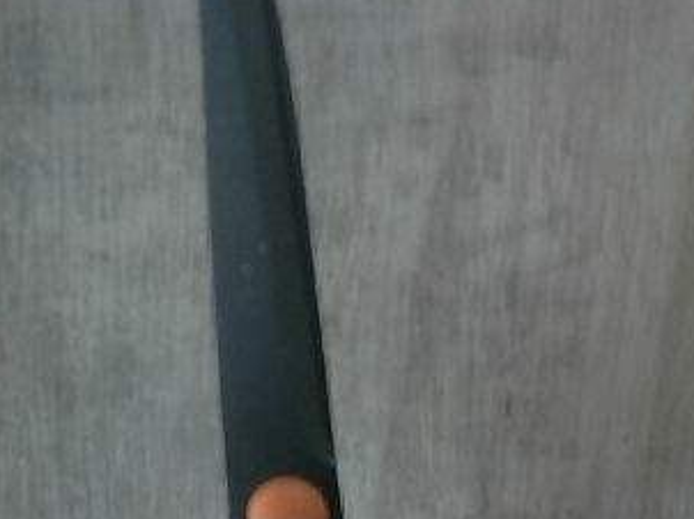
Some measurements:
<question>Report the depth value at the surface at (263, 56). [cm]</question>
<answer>12.7cm, roughly.</answer>
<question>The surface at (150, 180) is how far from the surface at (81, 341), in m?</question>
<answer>It comes to 0.031m.</answer>
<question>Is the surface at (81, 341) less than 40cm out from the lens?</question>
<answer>yes</answer>
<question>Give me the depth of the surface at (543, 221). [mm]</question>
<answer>Its depth is about 189mm.</answer>
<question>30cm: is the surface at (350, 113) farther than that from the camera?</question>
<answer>no</answer>
